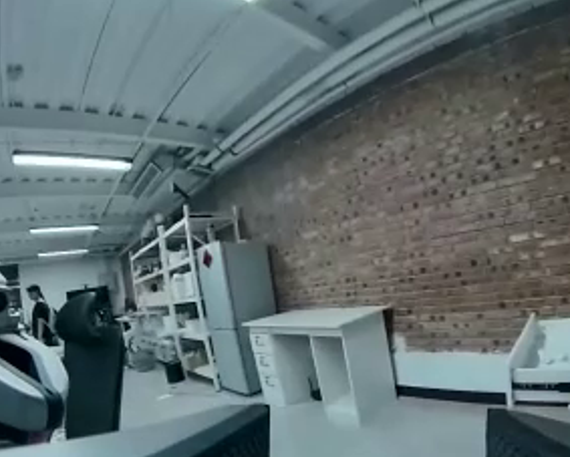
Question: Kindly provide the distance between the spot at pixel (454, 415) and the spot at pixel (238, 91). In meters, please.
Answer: Approximately 3.41 m.

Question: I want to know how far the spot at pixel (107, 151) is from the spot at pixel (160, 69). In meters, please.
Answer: Approximately 1.78 m.

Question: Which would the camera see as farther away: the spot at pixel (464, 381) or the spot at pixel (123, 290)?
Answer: The spot at pixel (123, 290).

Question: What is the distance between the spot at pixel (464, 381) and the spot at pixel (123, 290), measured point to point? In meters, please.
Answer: Approximately 7.26 m.

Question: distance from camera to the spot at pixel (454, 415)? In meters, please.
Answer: Approximately 1.53 m.

